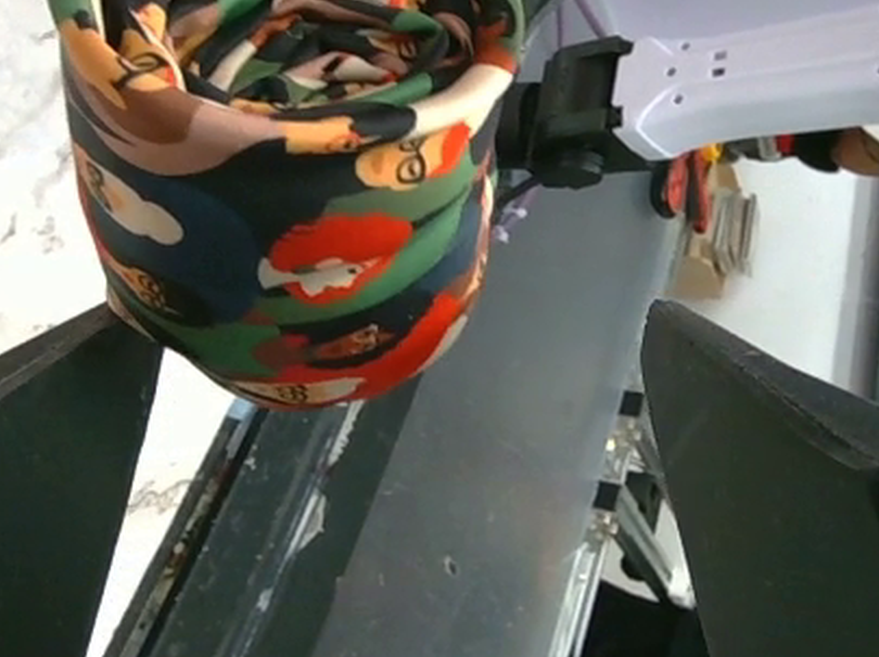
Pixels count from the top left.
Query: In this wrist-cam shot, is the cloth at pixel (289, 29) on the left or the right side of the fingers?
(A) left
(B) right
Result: A
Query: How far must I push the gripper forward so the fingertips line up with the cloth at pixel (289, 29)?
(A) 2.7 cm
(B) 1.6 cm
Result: B
